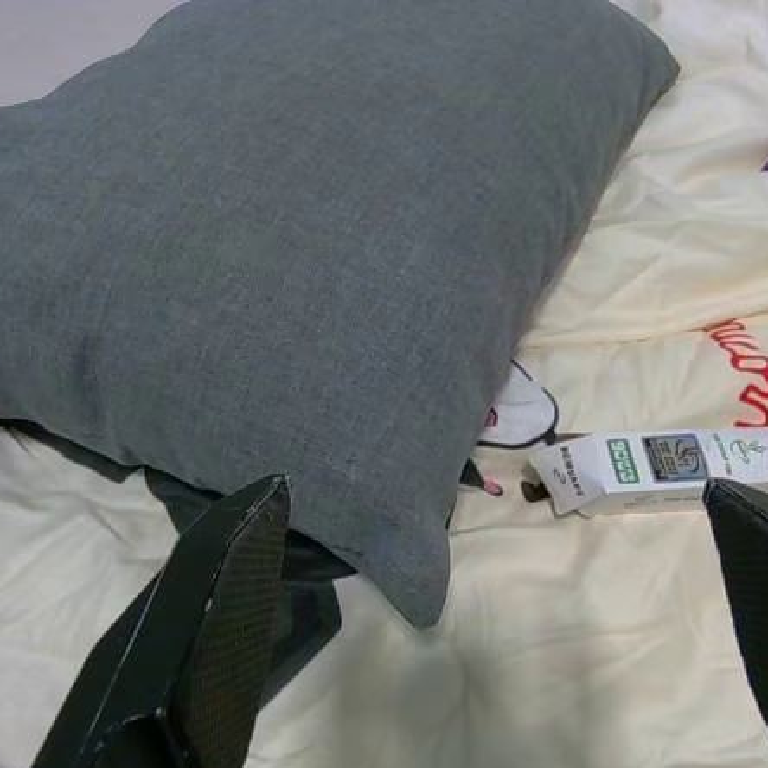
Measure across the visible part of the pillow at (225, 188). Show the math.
Real size ≈ 24.0 cm
Endpoints: (26, 102), (526, 319)
Size in the image = √((526 - 26)² + (319 - 102)²) = 545 px
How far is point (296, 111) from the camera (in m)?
0.286
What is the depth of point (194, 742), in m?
0.072
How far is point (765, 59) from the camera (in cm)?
49.4
